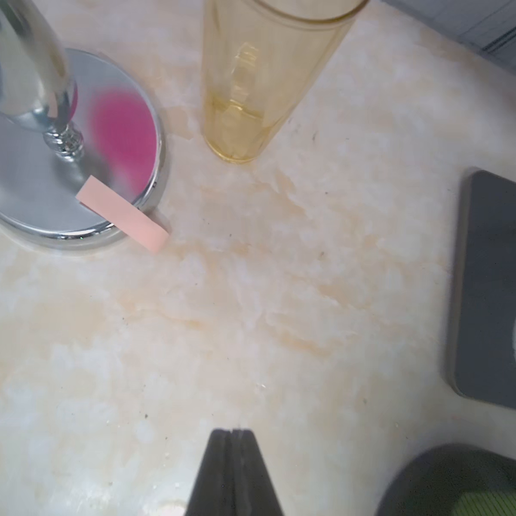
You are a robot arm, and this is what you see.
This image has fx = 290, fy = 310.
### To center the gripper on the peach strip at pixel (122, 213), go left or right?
Looks like left.

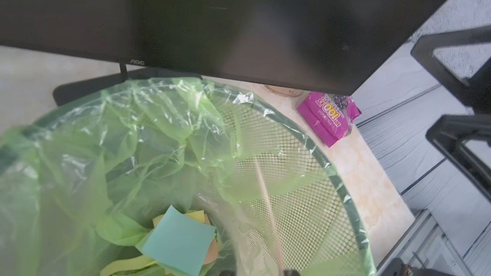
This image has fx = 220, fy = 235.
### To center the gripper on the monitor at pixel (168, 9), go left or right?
Looks like left.

